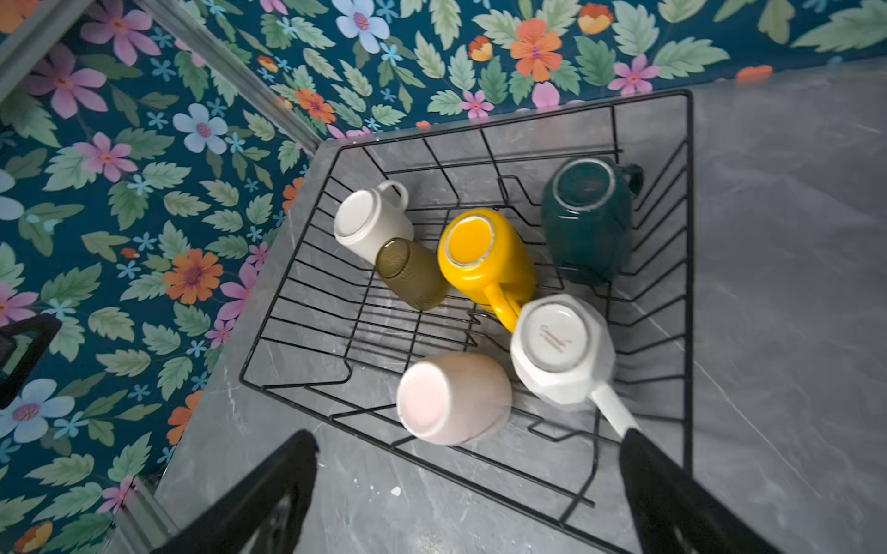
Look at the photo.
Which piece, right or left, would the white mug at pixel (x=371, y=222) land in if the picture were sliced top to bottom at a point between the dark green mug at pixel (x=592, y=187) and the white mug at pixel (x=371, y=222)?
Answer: Left
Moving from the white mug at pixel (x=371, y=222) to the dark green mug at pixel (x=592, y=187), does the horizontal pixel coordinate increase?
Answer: Yes
